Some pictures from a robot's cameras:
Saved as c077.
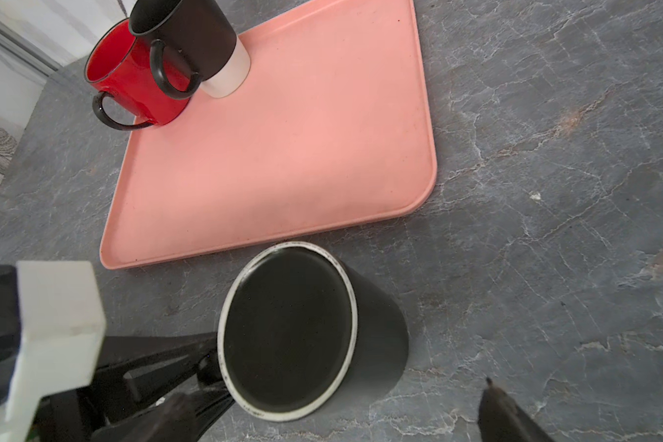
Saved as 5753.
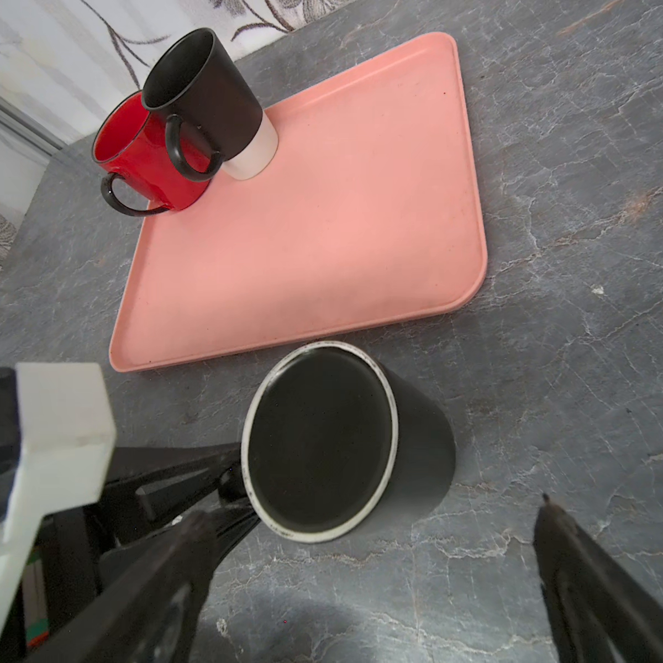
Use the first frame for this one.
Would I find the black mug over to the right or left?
left
